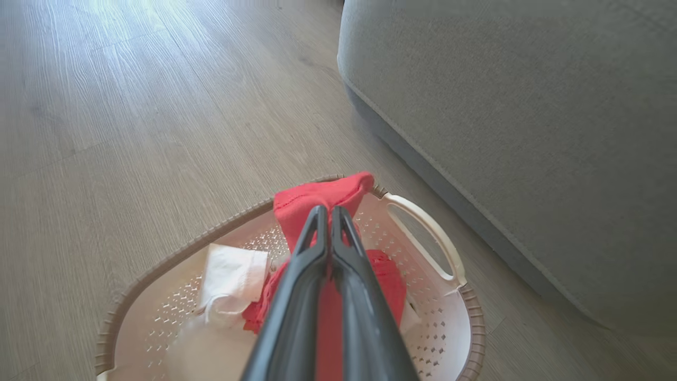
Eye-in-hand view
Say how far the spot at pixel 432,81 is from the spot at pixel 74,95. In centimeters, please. 69.5 cm.
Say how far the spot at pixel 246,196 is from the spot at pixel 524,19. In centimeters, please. 41.5 cm.
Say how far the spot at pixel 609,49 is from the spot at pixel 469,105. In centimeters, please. 11.4 cm.
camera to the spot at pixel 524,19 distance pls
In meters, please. 0.210 m.
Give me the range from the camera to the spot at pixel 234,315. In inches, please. 9.7 in.
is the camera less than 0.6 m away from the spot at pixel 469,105 Yes.
